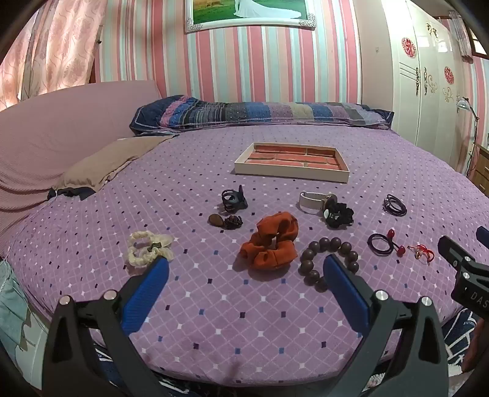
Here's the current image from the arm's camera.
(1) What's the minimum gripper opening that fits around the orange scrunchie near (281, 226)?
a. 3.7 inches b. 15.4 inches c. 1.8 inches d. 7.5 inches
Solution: a.
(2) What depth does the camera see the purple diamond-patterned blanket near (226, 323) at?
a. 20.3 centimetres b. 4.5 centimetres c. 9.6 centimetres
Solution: a.
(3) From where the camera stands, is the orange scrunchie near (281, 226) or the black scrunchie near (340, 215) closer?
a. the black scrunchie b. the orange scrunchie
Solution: b.
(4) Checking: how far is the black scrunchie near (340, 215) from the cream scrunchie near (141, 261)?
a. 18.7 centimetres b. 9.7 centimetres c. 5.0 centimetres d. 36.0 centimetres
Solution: d.
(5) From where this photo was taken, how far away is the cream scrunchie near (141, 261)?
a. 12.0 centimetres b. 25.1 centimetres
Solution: b.
